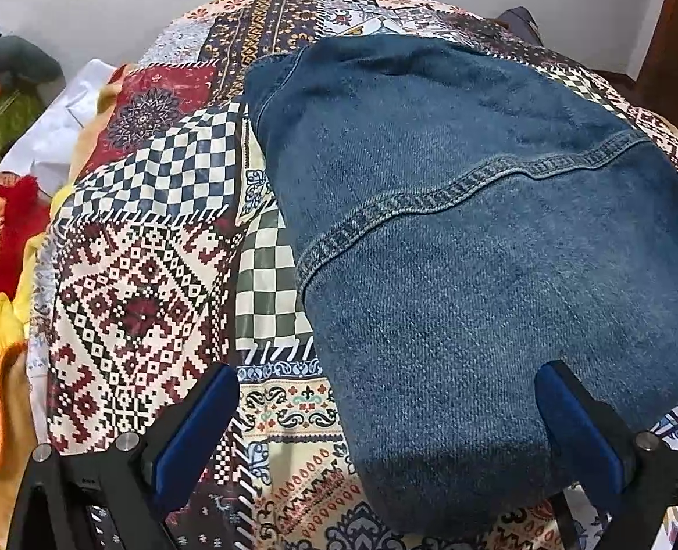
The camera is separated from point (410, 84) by 183 mm.
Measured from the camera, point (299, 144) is 187 mm away.
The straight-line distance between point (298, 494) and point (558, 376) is 155 mm.
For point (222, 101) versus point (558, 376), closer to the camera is point (558, 376).
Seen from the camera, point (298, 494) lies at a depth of 173 mm.
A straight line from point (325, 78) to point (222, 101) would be 252 mm long.
